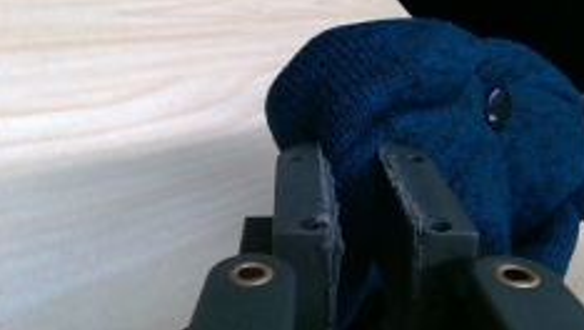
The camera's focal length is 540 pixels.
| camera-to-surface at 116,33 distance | 27.9 cm |
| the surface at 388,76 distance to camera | 11.1 cm |
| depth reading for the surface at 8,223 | 19.3 cm |
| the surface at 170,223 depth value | 23.0 cm |
